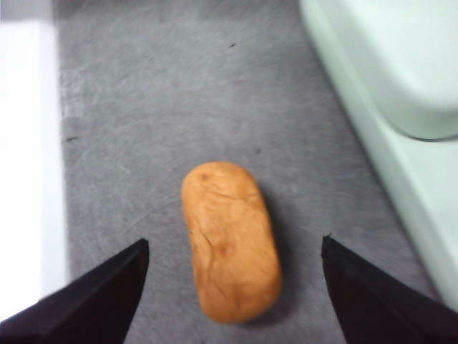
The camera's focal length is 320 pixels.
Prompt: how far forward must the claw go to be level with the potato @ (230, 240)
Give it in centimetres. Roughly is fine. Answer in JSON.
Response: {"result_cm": 4}

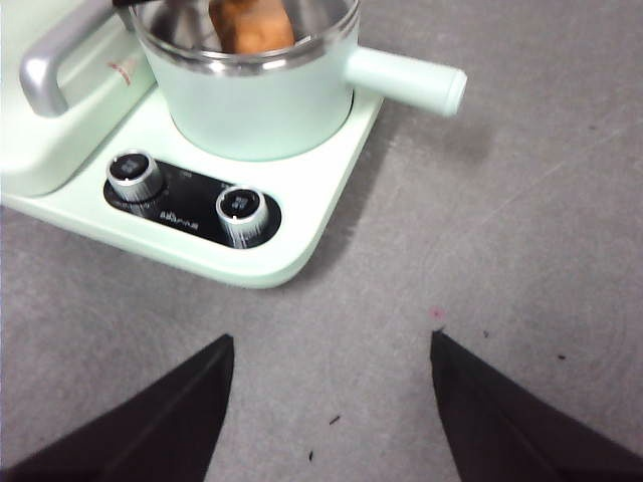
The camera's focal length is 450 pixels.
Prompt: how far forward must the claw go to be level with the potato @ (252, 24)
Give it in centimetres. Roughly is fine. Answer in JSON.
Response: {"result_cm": 24}

